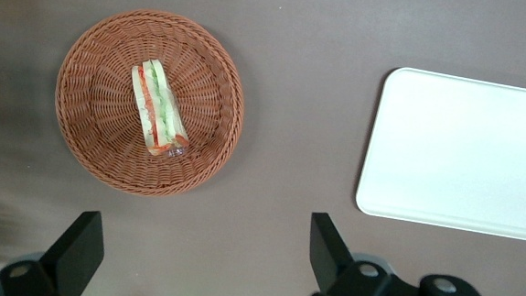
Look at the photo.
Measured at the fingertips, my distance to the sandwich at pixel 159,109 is 14.1in.
